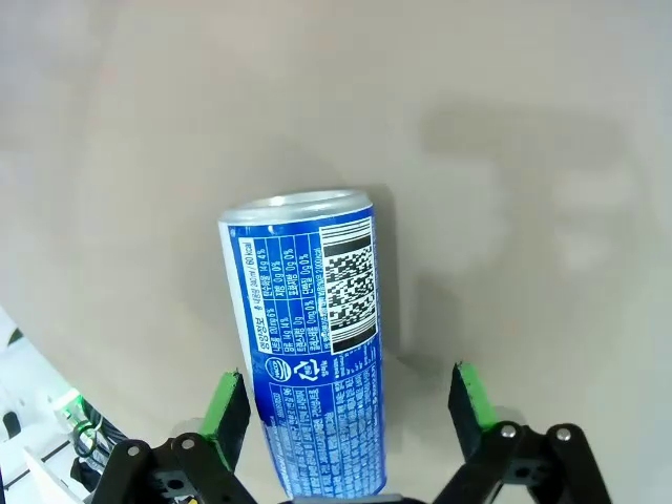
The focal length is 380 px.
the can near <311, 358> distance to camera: 0.124 m
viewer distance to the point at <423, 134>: 0.136 m
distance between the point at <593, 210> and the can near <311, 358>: 0.115 m
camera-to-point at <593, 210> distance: 0.121 m
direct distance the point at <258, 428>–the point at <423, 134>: 0.183 m
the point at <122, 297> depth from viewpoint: 0.220 m
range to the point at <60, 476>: 0.594 m
